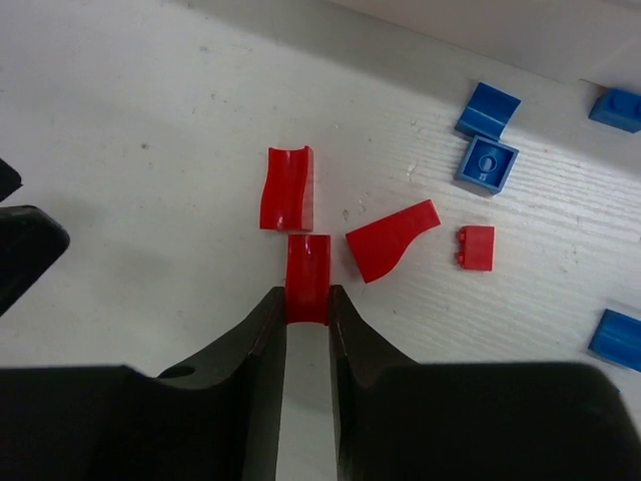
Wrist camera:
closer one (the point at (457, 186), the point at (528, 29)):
the point at (528, 29)
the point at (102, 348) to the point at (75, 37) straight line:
0.141 metres
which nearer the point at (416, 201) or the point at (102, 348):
the point at (416, 201)
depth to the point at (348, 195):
0.155 metres
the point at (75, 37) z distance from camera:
0.178 metres
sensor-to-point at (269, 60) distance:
0.160 metres
